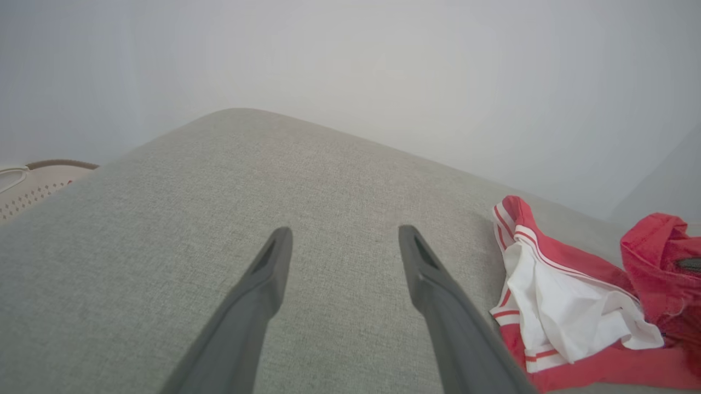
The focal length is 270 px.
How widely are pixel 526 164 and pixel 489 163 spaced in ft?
0.313

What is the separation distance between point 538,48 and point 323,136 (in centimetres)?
50.3

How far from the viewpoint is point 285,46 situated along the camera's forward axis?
626mm

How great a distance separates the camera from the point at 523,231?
0.905ft

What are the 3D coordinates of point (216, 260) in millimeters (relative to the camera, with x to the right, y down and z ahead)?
(-110, 60, 221)

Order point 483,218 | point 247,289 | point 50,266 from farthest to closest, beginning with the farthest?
point 483,218 > point 50,266 > point 247,289

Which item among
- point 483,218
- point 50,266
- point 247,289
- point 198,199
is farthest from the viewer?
point 483,218

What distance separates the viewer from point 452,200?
0.392 meters

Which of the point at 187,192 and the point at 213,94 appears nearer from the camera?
the point at 187,192

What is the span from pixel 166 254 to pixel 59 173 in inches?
24.34

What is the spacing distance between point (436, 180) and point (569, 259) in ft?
0.656

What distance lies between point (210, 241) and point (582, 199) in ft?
3.008

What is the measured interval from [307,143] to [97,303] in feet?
1.013

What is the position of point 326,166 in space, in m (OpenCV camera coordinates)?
(-0.031, -0.031, 0.375)

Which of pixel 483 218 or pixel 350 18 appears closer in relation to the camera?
pixel 483 218

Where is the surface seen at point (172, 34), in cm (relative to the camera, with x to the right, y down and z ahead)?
(-43.4, -38.0, 64.5)

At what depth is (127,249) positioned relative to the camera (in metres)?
0.210

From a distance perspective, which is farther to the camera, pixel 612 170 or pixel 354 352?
pixel 612 170

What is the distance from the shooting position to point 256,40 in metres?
0.629

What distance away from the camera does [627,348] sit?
0.723 feet

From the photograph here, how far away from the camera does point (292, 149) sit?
395 mm

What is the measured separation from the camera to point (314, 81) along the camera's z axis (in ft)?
2.164

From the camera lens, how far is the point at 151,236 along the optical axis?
22.3 cm
